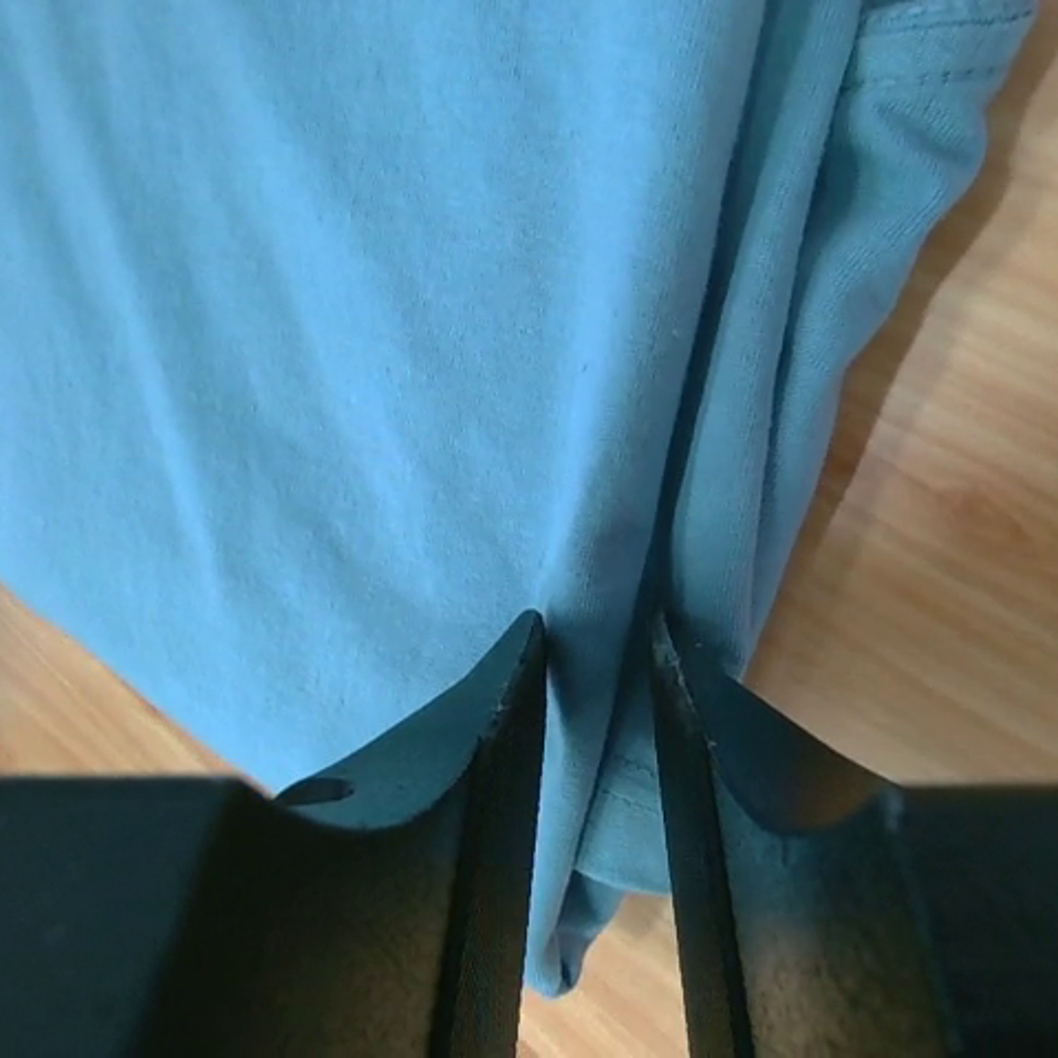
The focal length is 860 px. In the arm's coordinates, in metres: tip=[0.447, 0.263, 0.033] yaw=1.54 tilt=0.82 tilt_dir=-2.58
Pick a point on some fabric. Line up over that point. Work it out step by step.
Fabric: pixel (353, 331)
Going straight down, the gripper lands at: (599, 641)
Error right in the picture ~ -0.055 m
Error up in the picture ~ 0.053 m
Picture right, in the arm's axes = (cos(yaw), sin(yaw)) = (cos(1.54), sin(1.54)) = (0.031, 1.000)
Picture up, in the arm's axes = (-sin(yaw), cos(yaw)) = (-1.000, 0.031)
Move = error right * picture right + error up * picture up = -0.055 * (0.031, 1.000) + 0.053 * (-1.000, 0.031) = (-0.055, -0.053) m
New position = tip + move = (0.447, 0.263) + (-0.055, -0.053) = (0.392, 0.210) m
Length of the move = sqrt((-0.055)**2 + (-0.053)**2) = 0.076 m
Lined up before the move (within 0.02 m)? 0.076 >= 0.02, so no
